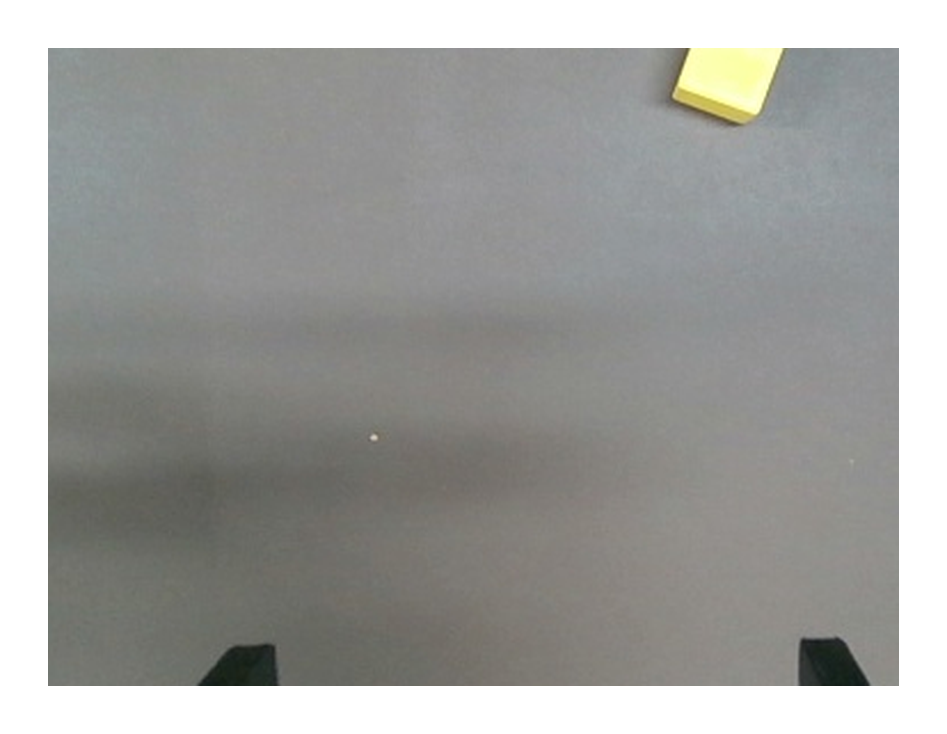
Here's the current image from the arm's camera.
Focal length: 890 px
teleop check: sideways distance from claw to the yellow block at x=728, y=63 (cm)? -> About 8.9 centimeters right.
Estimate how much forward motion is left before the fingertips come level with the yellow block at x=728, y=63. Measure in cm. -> It's 36.5 centimeters.
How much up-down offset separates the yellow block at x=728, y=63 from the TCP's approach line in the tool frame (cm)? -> 17.5 centimeters up.
